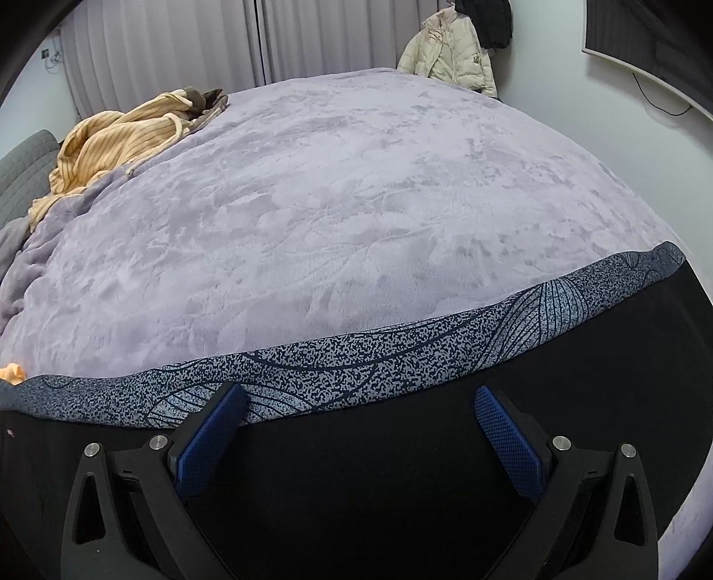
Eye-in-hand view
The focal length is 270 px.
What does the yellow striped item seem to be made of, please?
Soft fabric
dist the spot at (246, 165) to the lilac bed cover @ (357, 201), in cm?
16.2 centimetres
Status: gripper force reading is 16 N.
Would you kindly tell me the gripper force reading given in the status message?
16 N
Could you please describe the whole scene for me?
The photo shows a bedroom with a large bed, and black cloth with a patterned edge lies across the front of it. Two gripper fingers with blue pads reach in from the bottom of the view. Curtains, some hanging or draped jackets and a dark wall-mounted screen can be seen in the background.
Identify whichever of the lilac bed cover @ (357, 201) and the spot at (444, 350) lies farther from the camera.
the lilac bed cover @ (357, 201)
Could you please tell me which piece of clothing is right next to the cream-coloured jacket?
A black garment
